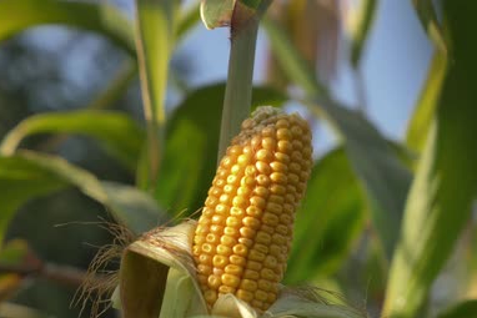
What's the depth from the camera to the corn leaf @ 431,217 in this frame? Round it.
About 89cm
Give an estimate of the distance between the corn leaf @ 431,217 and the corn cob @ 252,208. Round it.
About 26cm
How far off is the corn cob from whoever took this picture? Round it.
About 65cm
